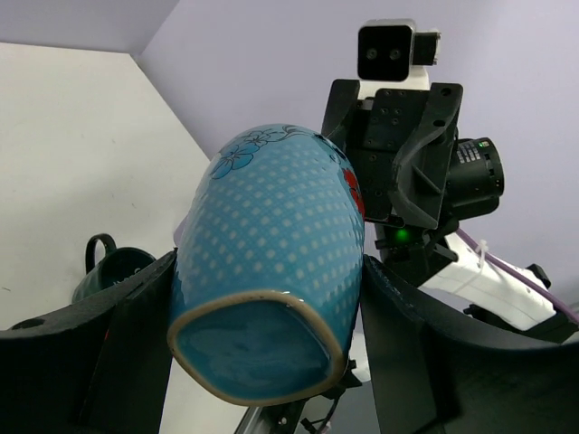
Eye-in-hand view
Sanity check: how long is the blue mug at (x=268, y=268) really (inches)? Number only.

4.6

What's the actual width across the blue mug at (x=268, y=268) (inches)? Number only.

2.5

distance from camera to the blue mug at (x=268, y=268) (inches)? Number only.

4.1

